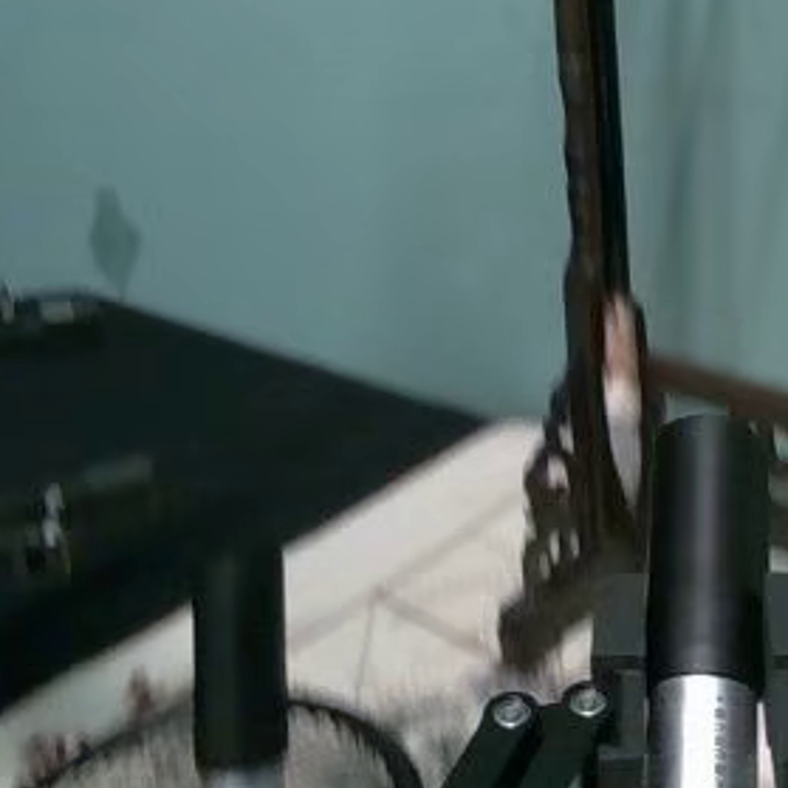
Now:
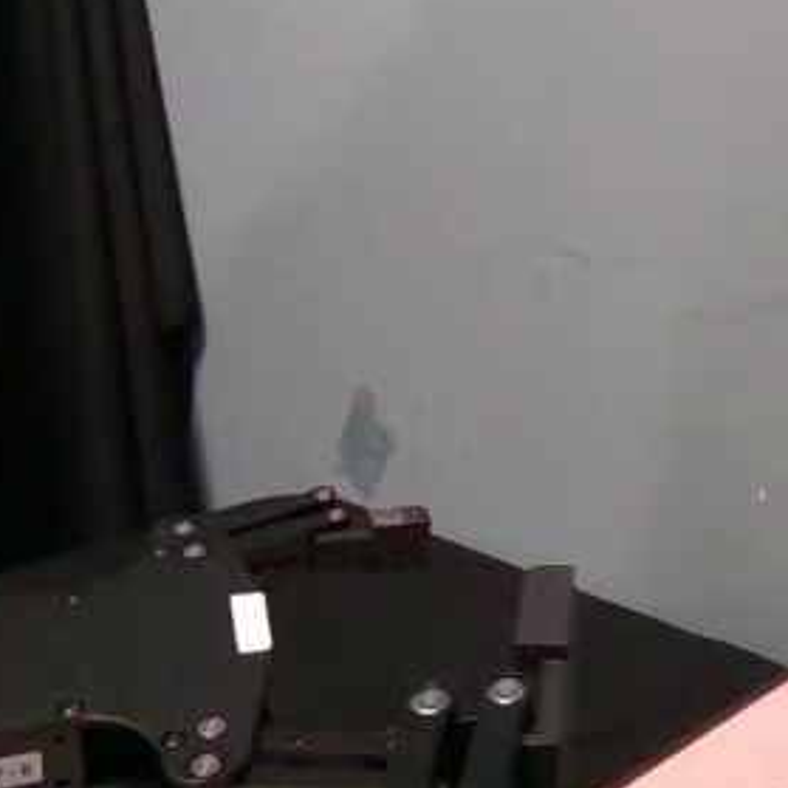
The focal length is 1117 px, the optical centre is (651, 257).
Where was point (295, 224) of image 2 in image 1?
[17, 21]
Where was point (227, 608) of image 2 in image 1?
out of view
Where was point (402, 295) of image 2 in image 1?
[132, 93]
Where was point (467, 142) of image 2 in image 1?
out of view
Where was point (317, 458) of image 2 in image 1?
[70, 253]
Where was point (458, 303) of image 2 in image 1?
[187, 100]
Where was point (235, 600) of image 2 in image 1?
out of view
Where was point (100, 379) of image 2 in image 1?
out of view
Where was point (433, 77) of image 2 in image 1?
out of view
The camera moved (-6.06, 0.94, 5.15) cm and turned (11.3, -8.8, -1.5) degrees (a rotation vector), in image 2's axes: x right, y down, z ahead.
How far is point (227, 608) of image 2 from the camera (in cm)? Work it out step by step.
In image 1: out of view, so can't triangulate
Estimated depth ≈ 28.0 cm
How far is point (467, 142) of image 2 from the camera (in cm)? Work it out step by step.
In image 1: out of view, so can't triangulate
Estimated depth ≈ 64.8 cm
